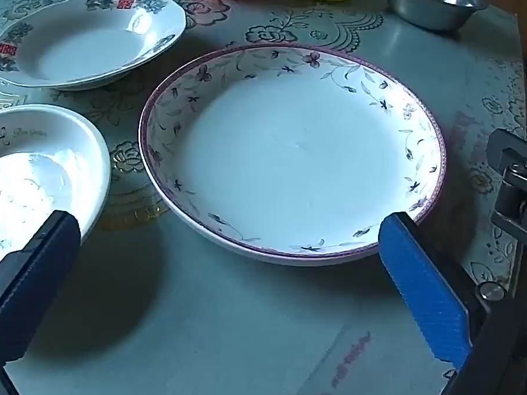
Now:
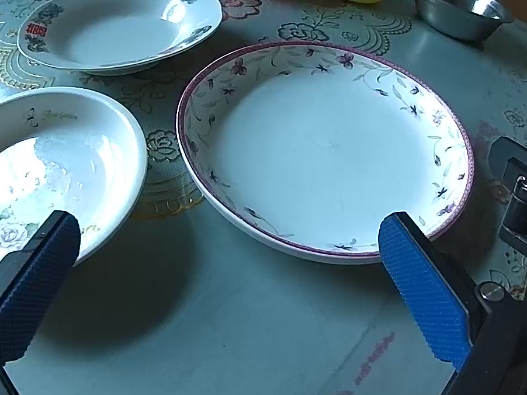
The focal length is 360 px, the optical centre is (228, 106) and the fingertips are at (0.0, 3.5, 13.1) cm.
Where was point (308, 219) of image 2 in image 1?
[274, 223]
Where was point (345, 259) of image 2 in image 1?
[315, 261]
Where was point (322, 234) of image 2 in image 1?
[288, 236]
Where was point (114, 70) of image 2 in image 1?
[82, 85]
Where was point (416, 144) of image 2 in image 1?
[387, 138]
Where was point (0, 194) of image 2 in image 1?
out of view
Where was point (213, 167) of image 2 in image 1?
[178, 176]
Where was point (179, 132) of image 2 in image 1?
[142, 143]
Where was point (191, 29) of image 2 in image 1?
[156, 38]
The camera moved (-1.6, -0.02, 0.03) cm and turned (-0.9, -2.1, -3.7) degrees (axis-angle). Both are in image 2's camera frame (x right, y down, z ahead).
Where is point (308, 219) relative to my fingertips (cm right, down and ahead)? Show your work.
In image 1: (274, 223)
Lens distortion: too large to triangulate
Depth by eye ≈ 19.5 cm
Right of the camera ≈ 4.6 cm
Down from the camera ≈ 6.5 cm
Offset = (right, down, depth) − fingertips = (4.6, 6.5, 19.5) − (0.0, 3.5, 13.1) = (4.6, 3.0, 6.4) cm
Is that point where the fingertips would close? no
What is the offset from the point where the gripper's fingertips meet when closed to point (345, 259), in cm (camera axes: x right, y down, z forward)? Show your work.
In image 1: (315, 261)
Lens distortion: too large to triangulate
Depth by eye ≈ 15.0 cm
Right of the camera ≈ 5.4 cm
Down from the camera ≈ 7.1 cm
Offset = (right, down, depth) − fingertips = (5.4, 7.1, 15.0) − (0.0, 3.5, 13.1) = (5.4, 3.6, 1.9) cm
Is that point where the fingertips would close? no
